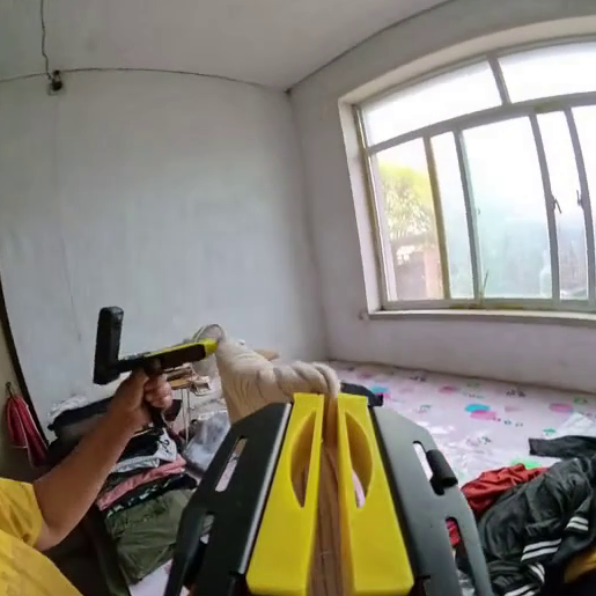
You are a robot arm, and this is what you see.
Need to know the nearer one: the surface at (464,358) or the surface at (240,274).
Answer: In this photo, of the surface at (464,358) and the surface at (240,274), the one closer to the camera is the surface at (464,358).
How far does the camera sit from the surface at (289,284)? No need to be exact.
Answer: In this image, the depth of the surface at (289,284) is roughly 2.7 m.
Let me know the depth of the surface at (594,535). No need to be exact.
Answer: Measured from the camera, the surface at (594,535) is 0.4 m away.
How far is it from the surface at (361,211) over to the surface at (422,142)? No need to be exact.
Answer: The distance separating the surface at (361,211) and the surface at (422,142) is roughly 0.7 m.
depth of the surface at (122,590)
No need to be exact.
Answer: The estimated depth of the surface at (122,590) from the camera is 0.6 m.
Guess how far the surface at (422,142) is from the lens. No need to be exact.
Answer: The depth of the surface at (422,142) is 2.2 m.
